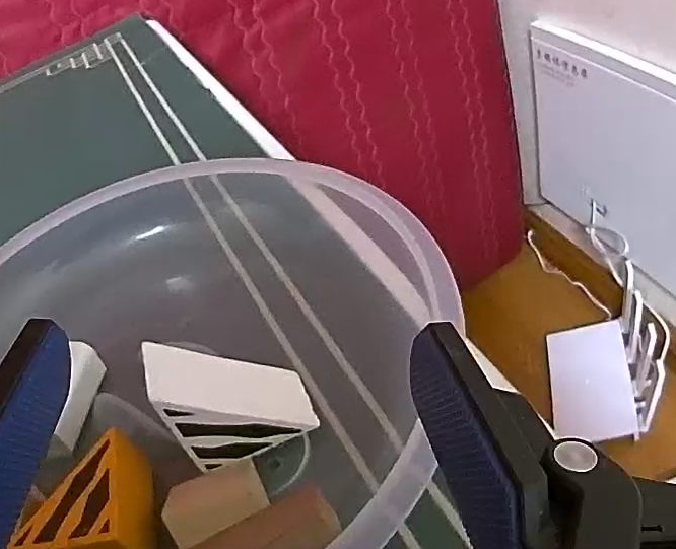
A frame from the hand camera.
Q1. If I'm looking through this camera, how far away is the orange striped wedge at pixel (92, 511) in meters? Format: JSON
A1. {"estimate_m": 0.170}

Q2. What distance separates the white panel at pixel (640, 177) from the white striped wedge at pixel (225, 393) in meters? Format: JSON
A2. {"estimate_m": 0.775}

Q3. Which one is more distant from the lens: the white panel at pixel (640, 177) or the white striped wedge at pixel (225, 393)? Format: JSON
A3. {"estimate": "white panel"}

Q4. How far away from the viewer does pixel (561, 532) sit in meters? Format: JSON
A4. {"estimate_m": 0.073}

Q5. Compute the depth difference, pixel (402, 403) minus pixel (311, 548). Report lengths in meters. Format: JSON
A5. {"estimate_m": 0.059}

